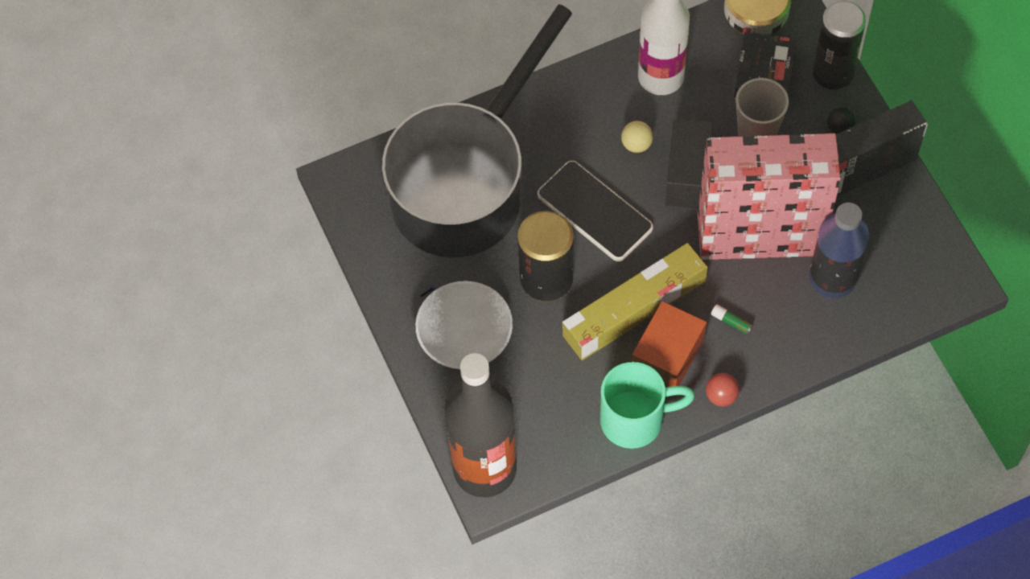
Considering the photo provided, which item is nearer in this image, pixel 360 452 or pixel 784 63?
pixel 784 63

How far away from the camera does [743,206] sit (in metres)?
2.515

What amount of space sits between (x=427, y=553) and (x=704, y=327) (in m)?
0.870

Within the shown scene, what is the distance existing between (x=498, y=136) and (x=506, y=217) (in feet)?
0.362

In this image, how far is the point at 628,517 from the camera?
3273 millimetres

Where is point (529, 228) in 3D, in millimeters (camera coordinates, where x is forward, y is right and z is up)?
(2529, 18, 72)

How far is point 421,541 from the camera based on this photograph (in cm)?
326.4

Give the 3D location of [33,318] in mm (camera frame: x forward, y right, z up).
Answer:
(3444, -779, -46)

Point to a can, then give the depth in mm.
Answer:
(838, 45), 2643 mm

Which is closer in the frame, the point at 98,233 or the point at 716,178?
the point at 716,178

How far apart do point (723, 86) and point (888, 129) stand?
0.245 metres

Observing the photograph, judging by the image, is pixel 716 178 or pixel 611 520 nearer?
pixel 716 178

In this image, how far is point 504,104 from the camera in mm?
2635

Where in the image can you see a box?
(766, 195)

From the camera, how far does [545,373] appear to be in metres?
2.581

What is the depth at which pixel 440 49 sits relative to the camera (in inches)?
143.56

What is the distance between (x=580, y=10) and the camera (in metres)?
3.674

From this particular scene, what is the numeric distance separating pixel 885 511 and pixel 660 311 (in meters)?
0.875

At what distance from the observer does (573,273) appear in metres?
2.614
